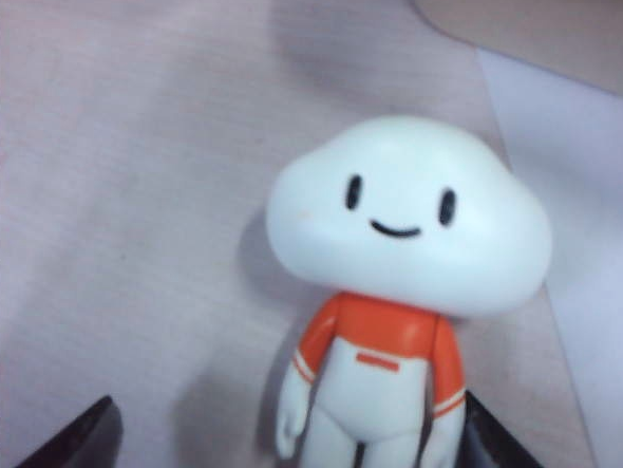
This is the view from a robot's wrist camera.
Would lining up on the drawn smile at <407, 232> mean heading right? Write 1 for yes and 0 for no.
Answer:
1
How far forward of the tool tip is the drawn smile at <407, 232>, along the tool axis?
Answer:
Around 0.8 cm to go.
